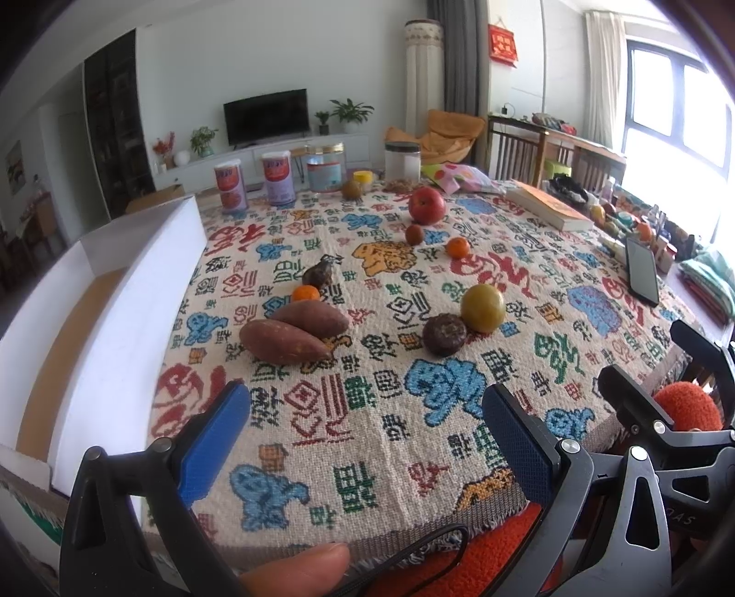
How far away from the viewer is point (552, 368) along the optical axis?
0.787ft

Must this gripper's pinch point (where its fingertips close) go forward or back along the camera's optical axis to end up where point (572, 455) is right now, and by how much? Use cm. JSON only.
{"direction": "back", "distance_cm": 7.2}

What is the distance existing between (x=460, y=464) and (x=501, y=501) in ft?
0.152

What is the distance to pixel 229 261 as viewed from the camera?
0.417 metres

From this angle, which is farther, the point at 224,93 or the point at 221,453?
the point at 224,93

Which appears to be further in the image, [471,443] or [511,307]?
[511,307]

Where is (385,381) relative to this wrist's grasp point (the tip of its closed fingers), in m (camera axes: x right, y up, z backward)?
(0.019, -0.035, -0.115)

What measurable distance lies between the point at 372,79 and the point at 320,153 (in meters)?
2.697

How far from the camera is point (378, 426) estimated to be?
0.210 metres

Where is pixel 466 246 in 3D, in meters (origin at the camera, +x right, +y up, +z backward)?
(0.149, 0.083, -0.390)

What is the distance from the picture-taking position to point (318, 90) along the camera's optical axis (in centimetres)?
228.7

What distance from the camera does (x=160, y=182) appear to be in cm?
226.5

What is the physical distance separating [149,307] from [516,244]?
538mm

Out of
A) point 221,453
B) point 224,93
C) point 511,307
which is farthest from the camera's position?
point 224,93

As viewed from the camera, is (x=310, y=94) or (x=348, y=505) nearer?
(x=348, y=505)

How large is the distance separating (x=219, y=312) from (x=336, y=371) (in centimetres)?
17.7

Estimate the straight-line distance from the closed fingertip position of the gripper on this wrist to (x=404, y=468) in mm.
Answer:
105

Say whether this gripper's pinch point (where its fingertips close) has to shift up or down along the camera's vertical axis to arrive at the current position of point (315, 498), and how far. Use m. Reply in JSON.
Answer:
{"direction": "down", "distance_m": 0.104}

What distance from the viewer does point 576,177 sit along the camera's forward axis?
2.388 meters

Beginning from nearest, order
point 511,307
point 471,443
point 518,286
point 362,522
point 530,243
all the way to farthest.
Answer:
point 362,522, point 471,443, point 511,307, point 518,286, point 530,243

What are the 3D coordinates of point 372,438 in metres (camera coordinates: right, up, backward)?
(0.006, -0.104, -0.202)

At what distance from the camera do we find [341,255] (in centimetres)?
41.5

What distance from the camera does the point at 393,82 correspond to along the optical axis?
7.750 ft

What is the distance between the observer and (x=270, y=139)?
2.520m

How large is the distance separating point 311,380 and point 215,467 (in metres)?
0.176

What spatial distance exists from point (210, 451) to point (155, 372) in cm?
24.1

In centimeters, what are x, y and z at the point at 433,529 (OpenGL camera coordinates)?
(4.8, -15.6, -14.5)
